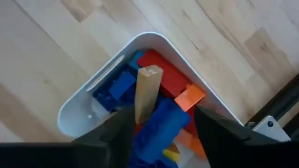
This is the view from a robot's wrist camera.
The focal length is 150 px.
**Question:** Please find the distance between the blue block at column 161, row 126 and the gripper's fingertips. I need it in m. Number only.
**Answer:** 0.055

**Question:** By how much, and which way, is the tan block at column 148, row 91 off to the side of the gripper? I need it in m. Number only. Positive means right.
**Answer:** -0.014

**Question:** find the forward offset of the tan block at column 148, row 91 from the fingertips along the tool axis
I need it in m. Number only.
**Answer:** 0.047

